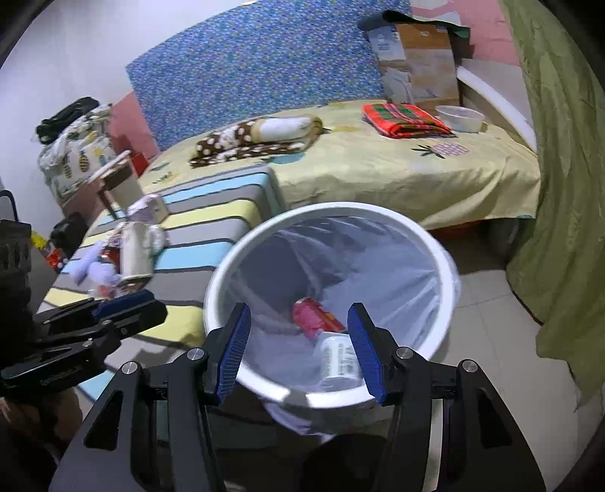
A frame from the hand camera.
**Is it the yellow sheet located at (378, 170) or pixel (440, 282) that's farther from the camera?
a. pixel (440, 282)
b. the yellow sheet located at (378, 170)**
b.

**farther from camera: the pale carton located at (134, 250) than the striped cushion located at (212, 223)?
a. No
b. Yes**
a.

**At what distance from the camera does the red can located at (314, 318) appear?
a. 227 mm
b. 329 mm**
b.

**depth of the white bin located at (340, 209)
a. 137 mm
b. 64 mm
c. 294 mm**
c.

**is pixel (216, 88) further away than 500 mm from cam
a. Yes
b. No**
a.

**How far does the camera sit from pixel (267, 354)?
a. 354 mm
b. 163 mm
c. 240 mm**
c.

